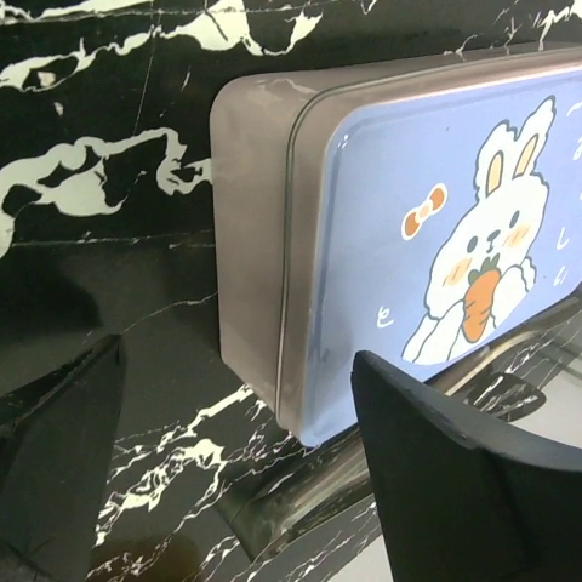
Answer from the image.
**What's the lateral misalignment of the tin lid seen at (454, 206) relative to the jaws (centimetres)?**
right 7 cm

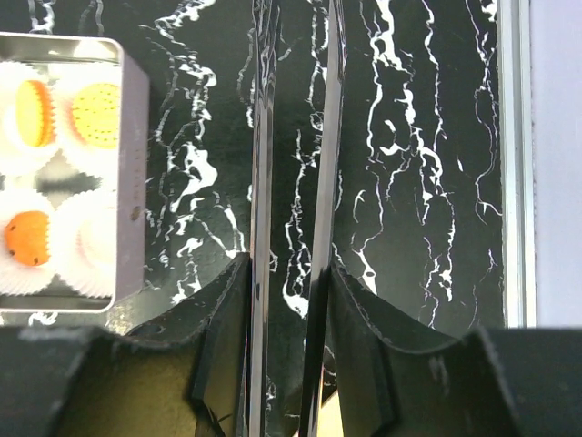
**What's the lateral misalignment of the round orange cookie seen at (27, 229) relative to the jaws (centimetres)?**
left 21 cm

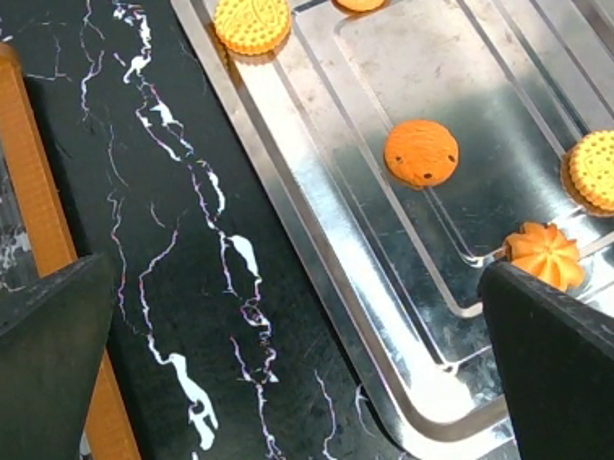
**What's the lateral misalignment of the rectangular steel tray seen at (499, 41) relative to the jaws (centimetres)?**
right 12 cm

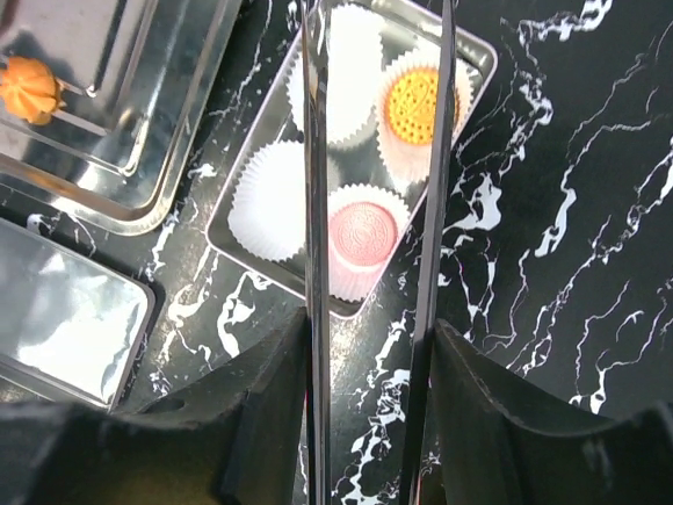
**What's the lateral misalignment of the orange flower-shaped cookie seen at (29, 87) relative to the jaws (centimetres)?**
left 25 cm

